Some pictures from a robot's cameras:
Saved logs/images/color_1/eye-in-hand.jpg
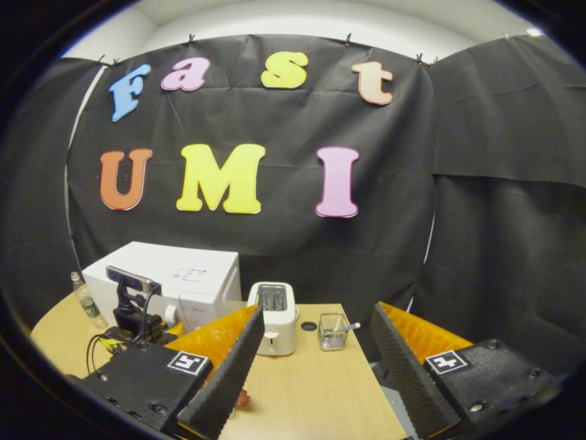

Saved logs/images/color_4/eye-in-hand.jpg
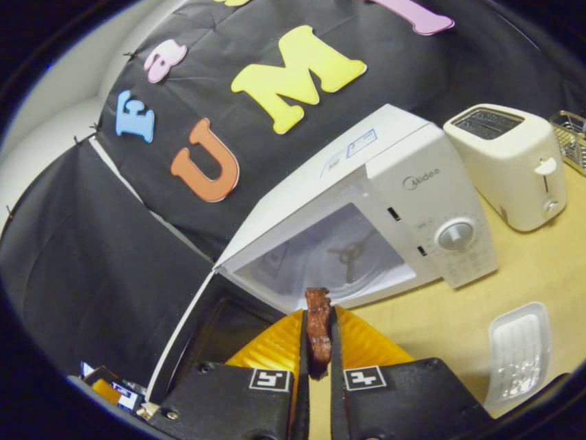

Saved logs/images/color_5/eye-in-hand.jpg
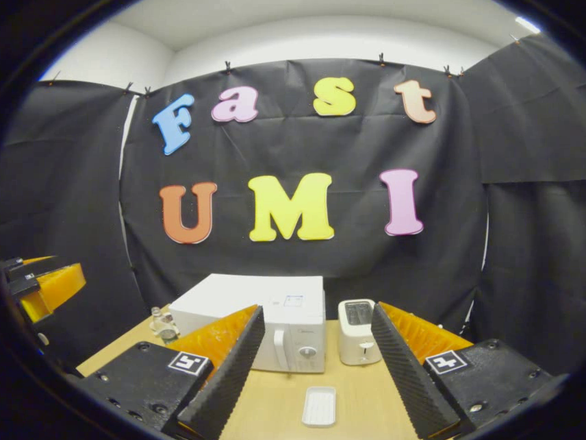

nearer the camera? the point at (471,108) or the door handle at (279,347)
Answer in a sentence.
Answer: The door handle at (279,347) is closer to the camera.
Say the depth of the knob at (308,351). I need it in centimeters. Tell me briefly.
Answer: 44.1 cm.
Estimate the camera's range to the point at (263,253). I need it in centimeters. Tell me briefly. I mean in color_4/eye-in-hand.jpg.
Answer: 30.3 cm or so.
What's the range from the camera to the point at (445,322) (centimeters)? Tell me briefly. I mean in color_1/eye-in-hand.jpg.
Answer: Estimated at 65.4 cm.
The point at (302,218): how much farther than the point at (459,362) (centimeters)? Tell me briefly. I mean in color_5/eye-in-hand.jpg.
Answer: Roughly 87.5 cm.
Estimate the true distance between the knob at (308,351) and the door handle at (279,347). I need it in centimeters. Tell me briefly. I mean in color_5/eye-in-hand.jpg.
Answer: Best guess: 7.7 cm.
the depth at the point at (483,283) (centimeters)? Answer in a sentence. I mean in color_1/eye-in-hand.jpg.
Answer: It's roughly 51.0 cm from the lens.
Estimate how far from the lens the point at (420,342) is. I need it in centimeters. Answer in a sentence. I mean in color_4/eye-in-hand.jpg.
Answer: I'd say 23.9 cm.
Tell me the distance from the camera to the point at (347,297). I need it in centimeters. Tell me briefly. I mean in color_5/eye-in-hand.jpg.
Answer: 88.7 cm from the camera.
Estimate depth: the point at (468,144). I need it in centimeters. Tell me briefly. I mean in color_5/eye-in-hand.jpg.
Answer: Looks like 72.2 cm.
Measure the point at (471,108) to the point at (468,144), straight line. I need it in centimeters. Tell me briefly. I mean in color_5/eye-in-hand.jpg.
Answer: Around 24.2 cm, point to point.
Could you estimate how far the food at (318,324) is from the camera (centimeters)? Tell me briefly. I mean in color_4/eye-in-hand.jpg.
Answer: Estimated at 10.6 cm.
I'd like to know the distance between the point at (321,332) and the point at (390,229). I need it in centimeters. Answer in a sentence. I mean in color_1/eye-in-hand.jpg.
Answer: It's about 55.7 cm.
